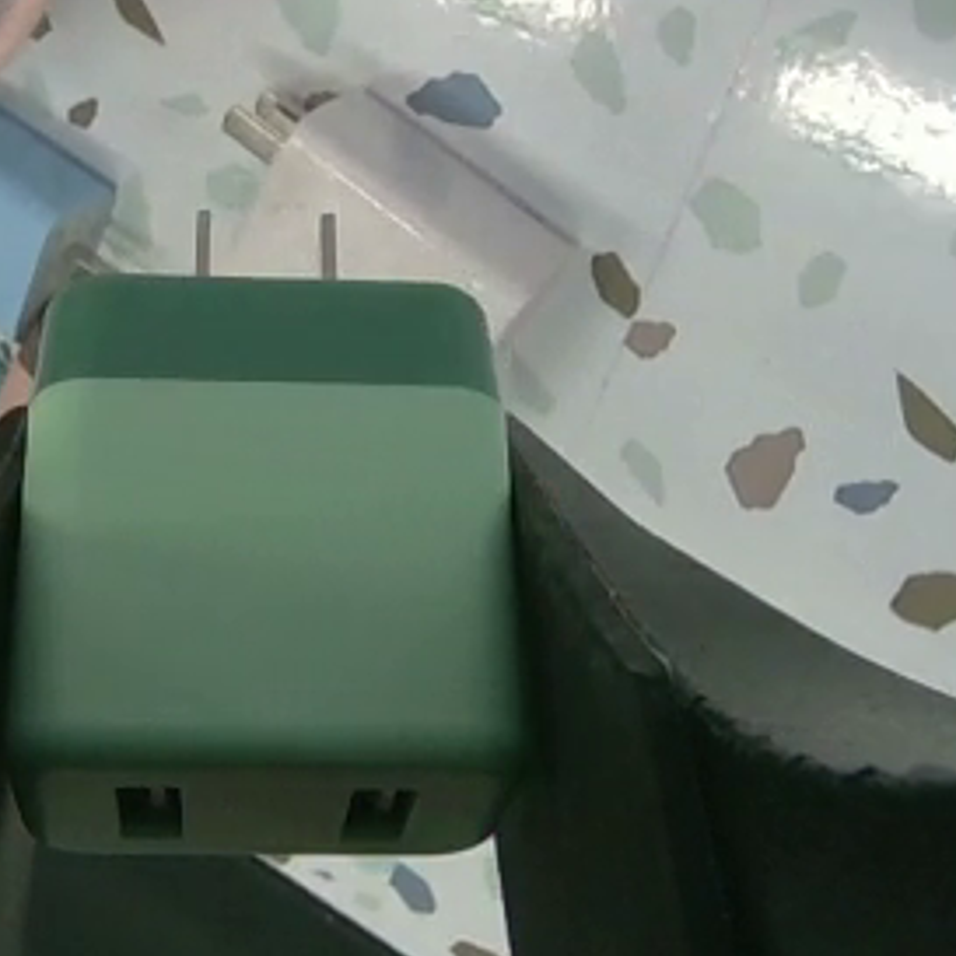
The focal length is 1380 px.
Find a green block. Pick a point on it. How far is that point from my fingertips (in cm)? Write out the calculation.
Where the fingertips would meet: pixel (266, 443), depth ≈ 14.9 cm
Green block: pixel (264, 660), depth ≈ 10.2 cm
Forward = object depth − fingertip depth = 10.2 − 14.9 = -4.7 cm
Right of the fingertips ≈ 0.0 cm
Down from the fingertips ≈ 1.0 cm
Total distance = √(forward² + right² + down²) = √((-4.7)² + 0.0² + 1.0²) = 4.8 cm
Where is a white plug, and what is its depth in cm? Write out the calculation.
Pixel: (365, 201)
Edge pixels: (266, 174), (571, 252)
Size in pixels = √((571 − 266)² + (252 − 174)²) = 315 px
Real size ≈ 6.1 cm
Distance from the camera = focal length × real size ÷ size in pixels = 1380 × 6.1 ÷ 315 = 26.7 cm
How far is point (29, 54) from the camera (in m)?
0.33
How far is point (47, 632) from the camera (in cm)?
10.3
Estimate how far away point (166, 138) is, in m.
0.32
